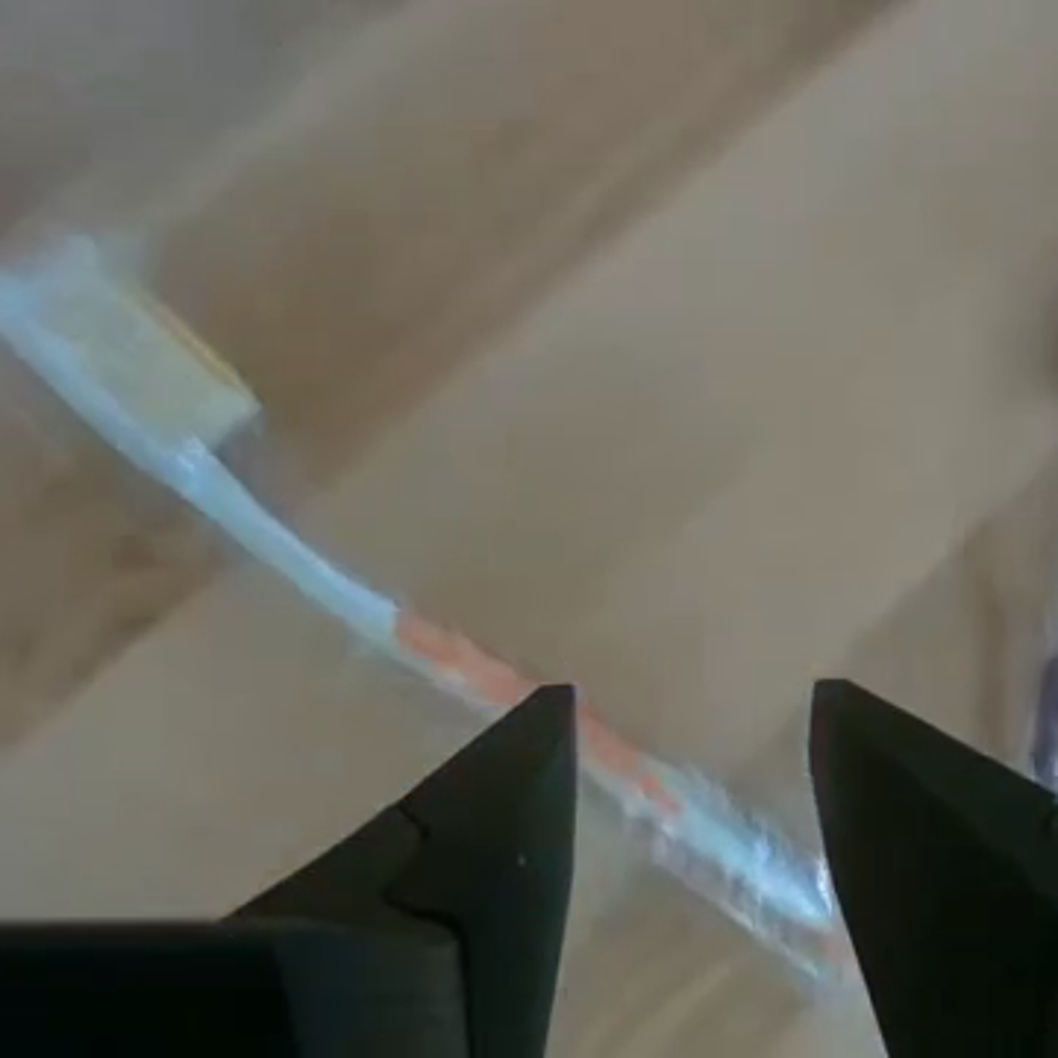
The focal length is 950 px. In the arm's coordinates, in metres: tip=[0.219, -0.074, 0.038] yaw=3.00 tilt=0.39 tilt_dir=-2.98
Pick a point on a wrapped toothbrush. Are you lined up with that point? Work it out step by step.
Wrapped toothbrush: at (348, 601)
Where the gripper would land: (553, 576)
Error right in the picture ≈ -0.034 m
Error up in the picture ≈ 0.000 m
Picture right, in the arm's axes = (cos(yaw), sin(yaw)) = (cos(3.00), sin(3.00)) = (-0.990, 0.141)
Picture up, in the arm's axes = (-sin(yaw), cos(yaw)) = (-0.141, -0.990)
Move = error right × picture right + error up × picture up = -0.034 × (-0.990, 0.141) + 0.000 × (-0.141, -0.990) = (0.034, -0.005) m
Goal = tip + move = (0.219, -0.074) + (0.034, -0.005) = (0.253, -0.079) m
Length of the move = √(0.034² + (-0.005)²) = 0.034 m
Lined up (within 0.02 m)? 0.034 ≥ 0.02, so no
